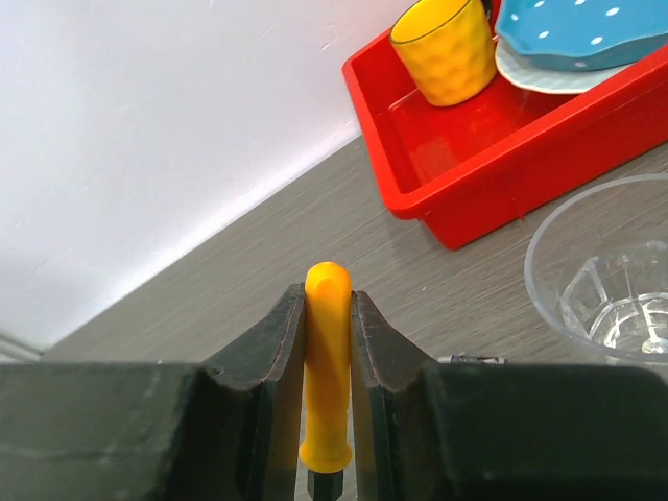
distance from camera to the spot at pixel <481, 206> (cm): 28
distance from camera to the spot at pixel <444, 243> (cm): 31
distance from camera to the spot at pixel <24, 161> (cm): 51
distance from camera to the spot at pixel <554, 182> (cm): 27
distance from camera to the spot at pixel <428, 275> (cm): 32
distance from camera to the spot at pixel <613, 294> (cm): 22
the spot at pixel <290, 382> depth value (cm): 8
